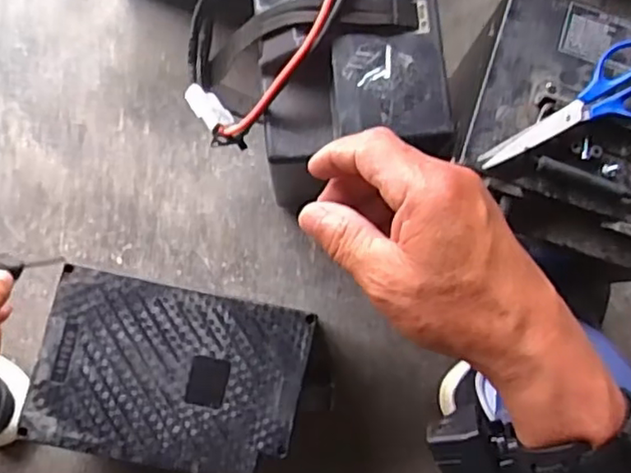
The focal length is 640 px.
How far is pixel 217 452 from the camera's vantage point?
647mm

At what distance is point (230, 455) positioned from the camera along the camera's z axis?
2.120 ft

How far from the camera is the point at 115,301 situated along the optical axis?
0.660 m

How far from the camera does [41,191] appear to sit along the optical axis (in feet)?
2.687

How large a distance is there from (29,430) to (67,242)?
0.250 metres

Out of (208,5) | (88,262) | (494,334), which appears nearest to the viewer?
(494,334)

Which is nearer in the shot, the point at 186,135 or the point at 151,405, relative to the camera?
the point at 151,405

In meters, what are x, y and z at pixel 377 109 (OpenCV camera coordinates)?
(0.052, -0.106, 0.528)

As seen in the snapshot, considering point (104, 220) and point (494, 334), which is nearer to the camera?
point (494, 334)

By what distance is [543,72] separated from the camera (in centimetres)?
49.2

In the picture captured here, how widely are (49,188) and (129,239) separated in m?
0.119

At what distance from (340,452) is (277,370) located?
7.86 inches

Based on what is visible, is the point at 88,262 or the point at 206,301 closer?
the point at 206,301

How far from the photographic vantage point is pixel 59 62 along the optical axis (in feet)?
2.727

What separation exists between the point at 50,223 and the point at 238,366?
33.3 cm

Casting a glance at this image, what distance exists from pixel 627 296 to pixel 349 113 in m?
0.512

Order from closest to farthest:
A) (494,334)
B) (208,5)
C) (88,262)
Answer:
1. (494,334)
2. (208,5)
3. (88,262)

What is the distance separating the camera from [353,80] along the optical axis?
20.88 inches

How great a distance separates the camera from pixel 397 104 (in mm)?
529

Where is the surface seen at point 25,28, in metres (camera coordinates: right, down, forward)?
(-0.373, -0.269, 0.836)

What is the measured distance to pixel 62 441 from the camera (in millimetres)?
645

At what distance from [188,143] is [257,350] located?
308 millimetres

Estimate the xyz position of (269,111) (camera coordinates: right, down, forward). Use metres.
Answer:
(-0.040, -0.111, 0.565)
